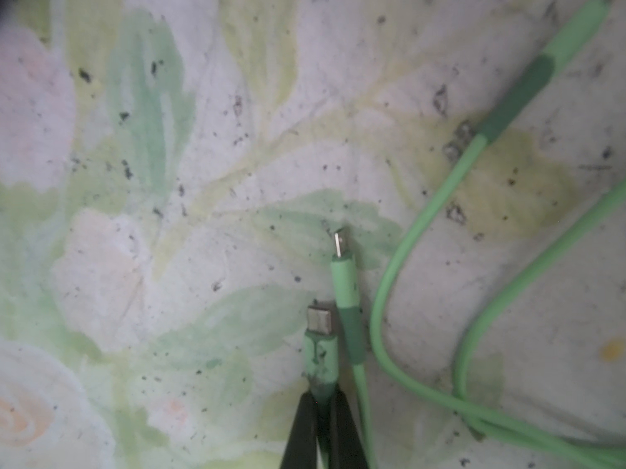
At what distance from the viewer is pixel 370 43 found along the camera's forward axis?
71 mm

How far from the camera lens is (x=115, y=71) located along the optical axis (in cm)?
7.6

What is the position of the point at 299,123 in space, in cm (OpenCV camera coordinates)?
(-0.3, -2.7, 7.6)

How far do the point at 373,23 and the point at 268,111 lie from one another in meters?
0.033

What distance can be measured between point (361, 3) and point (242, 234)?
0.063 meters

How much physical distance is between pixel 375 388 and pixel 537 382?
2.05 inches

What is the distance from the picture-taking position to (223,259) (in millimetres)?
85

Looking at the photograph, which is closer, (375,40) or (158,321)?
(375,40)

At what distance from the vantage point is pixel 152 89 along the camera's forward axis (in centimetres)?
7.7

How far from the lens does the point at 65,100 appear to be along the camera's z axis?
0.079m

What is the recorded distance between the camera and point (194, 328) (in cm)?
9.1

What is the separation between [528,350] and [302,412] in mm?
72

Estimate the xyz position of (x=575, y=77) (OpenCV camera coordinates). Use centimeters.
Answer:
(6.6, -3.7, 6.9)

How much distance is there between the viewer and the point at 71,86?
0.256ft

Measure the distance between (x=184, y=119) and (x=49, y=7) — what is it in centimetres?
4.0

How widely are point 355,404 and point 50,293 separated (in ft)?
0.339

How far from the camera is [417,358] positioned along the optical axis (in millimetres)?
87

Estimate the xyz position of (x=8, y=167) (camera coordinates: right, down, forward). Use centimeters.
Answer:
(-8.6, -1.8, 8.4)

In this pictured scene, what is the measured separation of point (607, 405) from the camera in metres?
0.086
